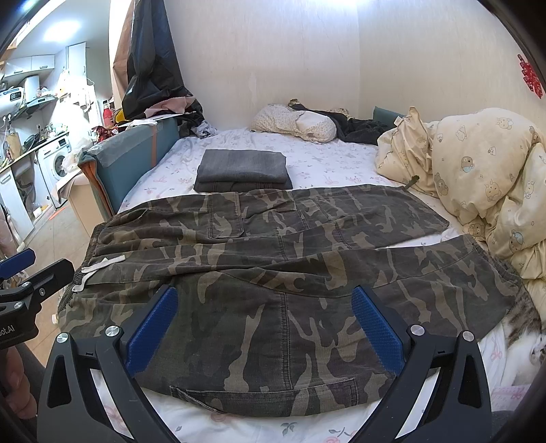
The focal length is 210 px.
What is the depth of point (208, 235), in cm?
43.3
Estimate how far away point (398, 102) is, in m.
1.022
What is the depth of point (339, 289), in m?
0.321
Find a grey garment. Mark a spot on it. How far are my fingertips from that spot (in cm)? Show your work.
Where the fingertips would meet: pixel (267, 284), depth ~ 12.9 cm
Grey garment: pixel (220, 165), depth ~ 59.7 cm
Ahead = object depth - fingertip depth = 59.7 - 12.9 = 46.8 cm
Right of the fingertips ~ -13.3 cm
Down from the fingertips ~ -21.9 cm
Straight-line distance = sqrt(ahead**2 + right**2 + down**2) = sqrt(46.8**2 + (-13.3)**2 + (-21.9)**2) = 53.4 cm
